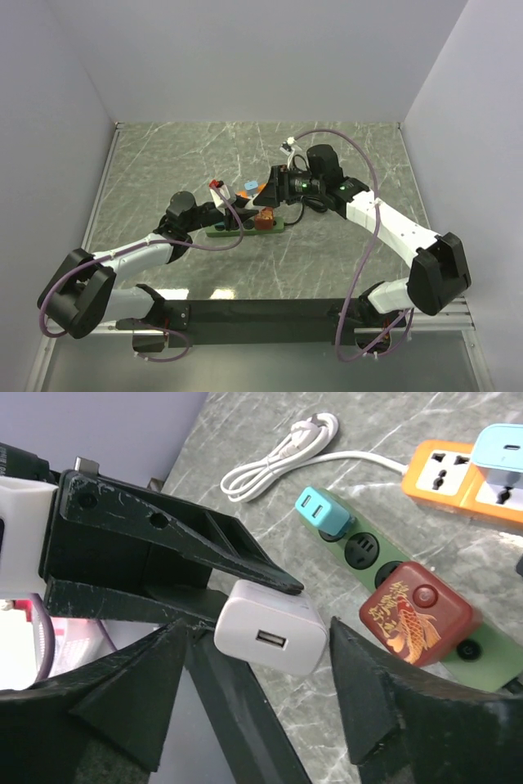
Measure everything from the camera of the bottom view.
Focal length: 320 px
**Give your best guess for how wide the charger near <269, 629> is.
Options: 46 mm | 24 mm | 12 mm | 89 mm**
46 mm

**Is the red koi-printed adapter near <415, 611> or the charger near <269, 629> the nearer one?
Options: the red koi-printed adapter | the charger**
the charger

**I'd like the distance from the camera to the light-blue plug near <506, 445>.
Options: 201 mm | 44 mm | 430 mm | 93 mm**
201 mm

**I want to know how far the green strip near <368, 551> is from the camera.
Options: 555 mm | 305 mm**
305 mm

